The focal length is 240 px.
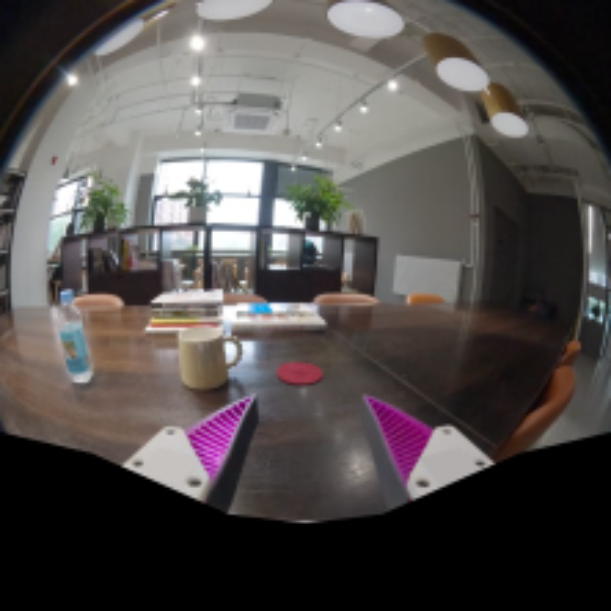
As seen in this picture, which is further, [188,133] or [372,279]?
[188,133]

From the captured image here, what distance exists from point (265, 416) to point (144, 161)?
276.97 inches

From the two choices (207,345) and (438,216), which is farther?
(438,216)

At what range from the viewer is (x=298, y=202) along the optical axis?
1962 millimetres

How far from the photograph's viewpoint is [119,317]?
0.683 m

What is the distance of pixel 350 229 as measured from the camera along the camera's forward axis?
2181mm

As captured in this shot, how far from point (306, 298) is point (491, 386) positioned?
1.668 m

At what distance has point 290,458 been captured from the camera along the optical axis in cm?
24.0

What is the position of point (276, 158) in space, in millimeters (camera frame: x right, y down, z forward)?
(-771, -3910, 5511)

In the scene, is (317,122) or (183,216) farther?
(183,216)

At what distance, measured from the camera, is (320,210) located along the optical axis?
6.493 ft

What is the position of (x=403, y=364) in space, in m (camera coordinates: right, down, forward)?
(0.221, 0.134, 0.504)

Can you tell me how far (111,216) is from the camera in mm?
1437

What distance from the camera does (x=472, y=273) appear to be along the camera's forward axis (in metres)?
2.718

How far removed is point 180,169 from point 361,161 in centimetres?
469.3

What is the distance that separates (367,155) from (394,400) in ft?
19.962

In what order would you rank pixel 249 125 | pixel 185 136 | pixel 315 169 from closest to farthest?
1. pixel 249 125
2. pixel 185 136
3. pixel 315 169

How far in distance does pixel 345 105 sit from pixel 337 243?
3.703 meters

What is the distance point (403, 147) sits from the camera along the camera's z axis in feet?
12.325

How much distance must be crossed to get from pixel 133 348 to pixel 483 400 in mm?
771

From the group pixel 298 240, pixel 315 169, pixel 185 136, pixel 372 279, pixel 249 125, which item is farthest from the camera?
pixel 315 169

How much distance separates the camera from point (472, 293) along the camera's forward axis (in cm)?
272.7

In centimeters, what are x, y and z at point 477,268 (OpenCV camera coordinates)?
(231.3, -49.8, 259.9)
